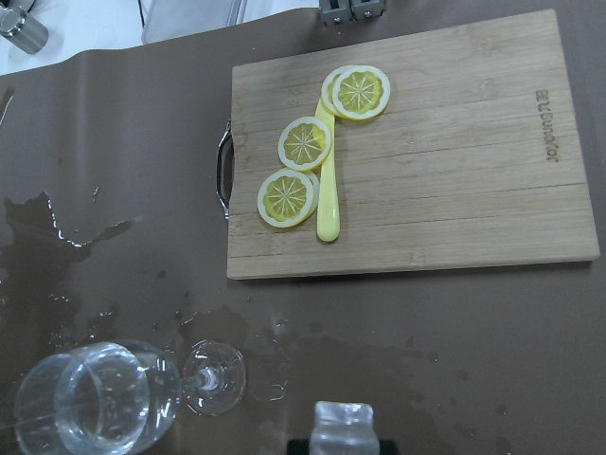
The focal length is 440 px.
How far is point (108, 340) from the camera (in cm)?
47.4
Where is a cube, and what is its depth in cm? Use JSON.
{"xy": [344, 422], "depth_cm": 15.3}
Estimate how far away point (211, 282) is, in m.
0.46
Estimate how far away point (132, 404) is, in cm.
26.4
